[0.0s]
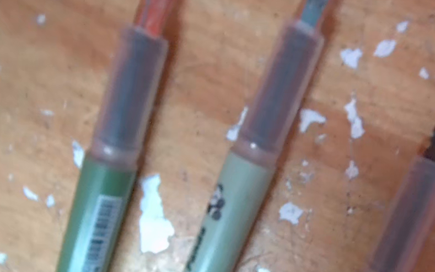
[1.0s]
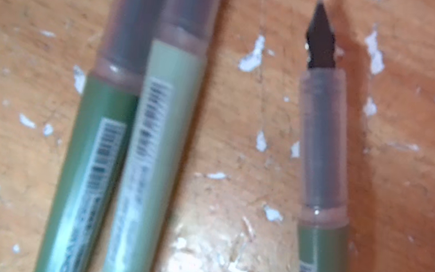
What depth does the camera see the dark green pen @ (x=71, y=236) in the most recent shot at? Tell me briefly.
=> It's about 4.1 inches away.
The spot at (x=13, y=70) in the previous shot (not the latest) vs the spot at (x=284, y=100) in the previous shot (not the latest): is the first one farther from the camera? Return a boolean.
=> True
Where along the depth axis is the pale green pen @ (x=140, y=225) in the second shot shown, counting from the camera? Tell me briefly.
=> Maybe 4.0 inches.
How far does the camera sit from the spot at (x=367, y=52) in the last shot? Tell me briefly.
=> 3.4 inches from the camera.
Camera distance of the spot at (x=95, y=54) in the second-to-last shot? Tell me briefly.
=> 4.5 inches or so.
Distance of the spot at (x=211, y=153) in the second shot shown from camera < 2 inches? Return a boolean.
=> False
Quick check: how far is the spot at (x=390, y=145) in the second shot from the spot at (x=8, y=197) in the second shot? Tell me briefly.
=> roughly 4.1 inches
